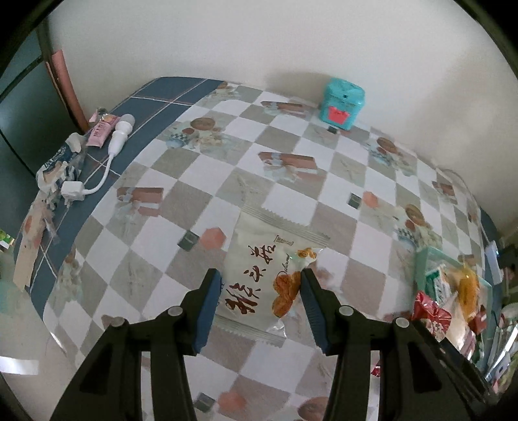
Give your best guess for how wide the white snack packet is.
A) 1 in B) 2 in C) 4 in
B)
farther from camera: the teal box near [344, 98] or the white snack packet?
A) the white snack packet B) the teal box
B)
